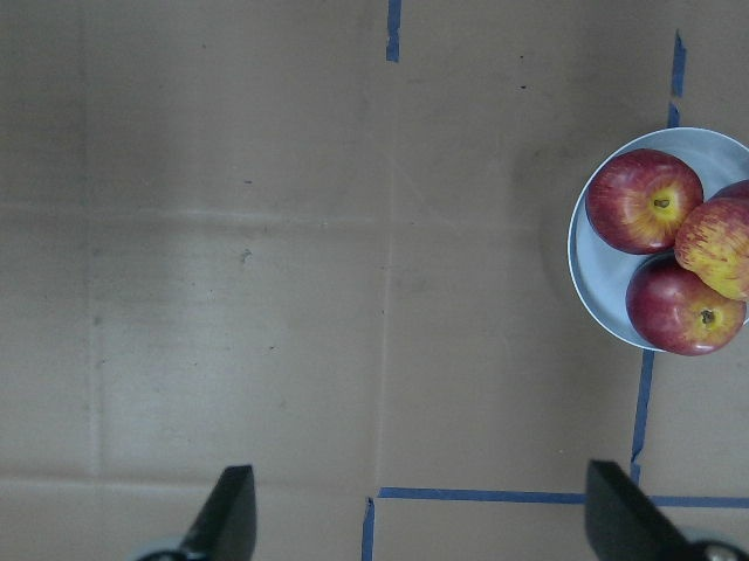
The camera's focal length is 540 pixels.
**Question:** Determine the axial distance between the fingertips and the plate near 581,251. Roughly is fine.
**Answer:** 11 in from the fingertips.

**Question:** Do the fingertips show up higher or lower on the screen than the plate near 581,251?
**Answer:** The fingertips are lower in the frame.

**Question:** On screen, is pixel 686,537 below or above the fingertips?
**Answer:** Pixel 686,537 appears below the fingertips in the photo.

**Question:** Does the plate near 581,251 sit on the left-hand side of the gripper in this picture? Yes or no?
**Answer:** No.

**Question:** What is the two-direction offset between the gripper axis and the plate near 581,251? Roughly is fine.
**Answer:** Go 6 in right and 2 in up.

